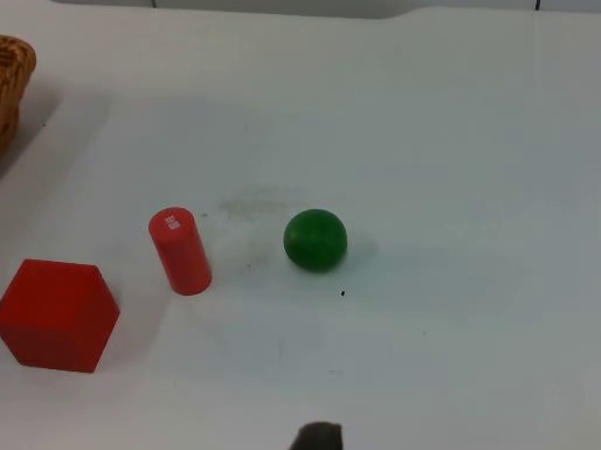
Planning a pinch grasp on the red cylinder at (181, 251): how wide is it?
28 mm
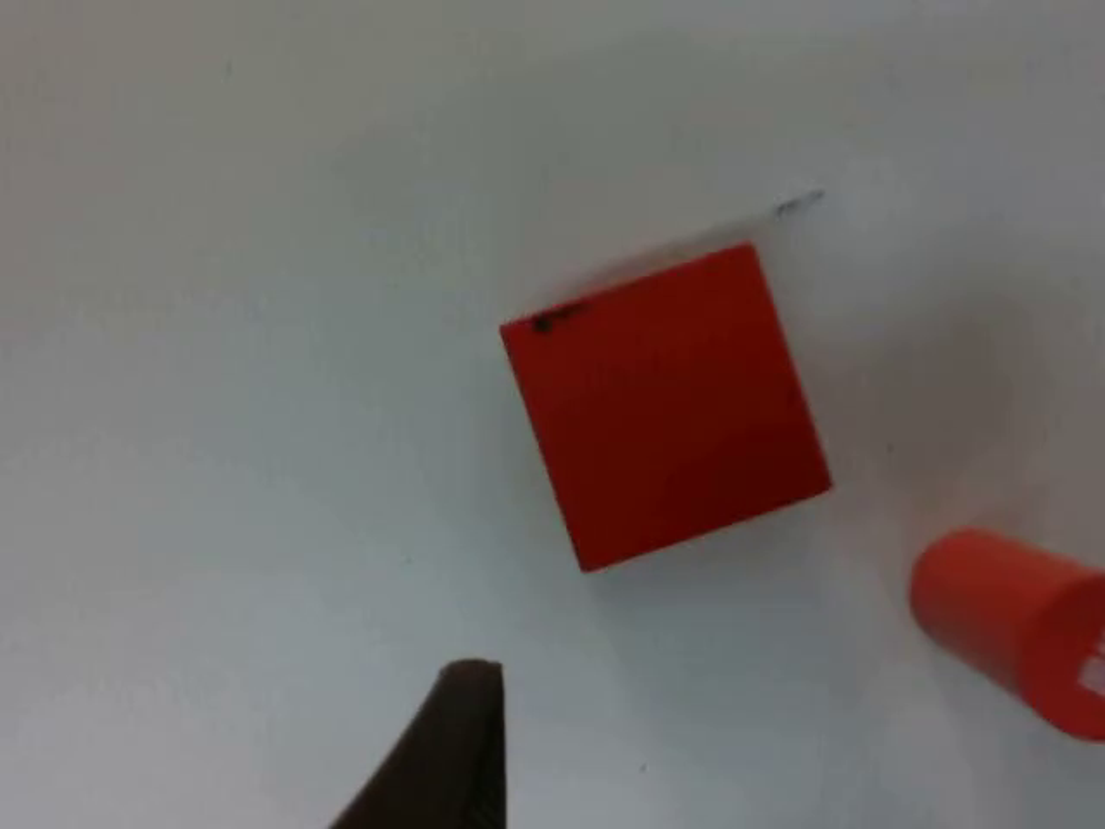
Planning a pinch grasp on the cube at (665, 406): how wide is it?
49 mm
